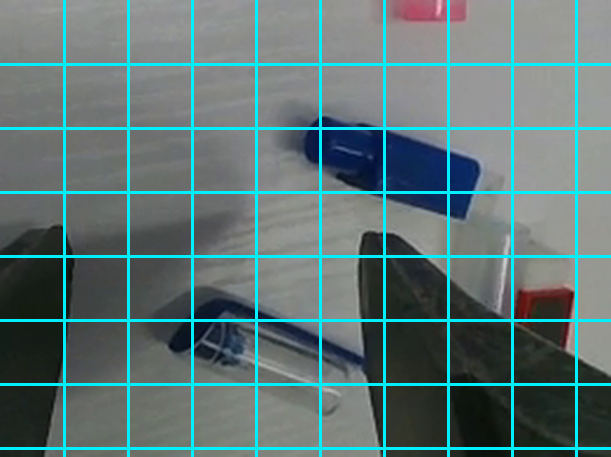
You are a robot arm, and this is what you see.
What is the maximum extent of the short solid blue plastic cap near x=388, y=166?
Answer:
Approx. 3.6 centimetres.
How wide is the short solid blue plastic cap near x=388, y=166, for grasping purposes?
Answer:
Approx. 1.1 centimetres.
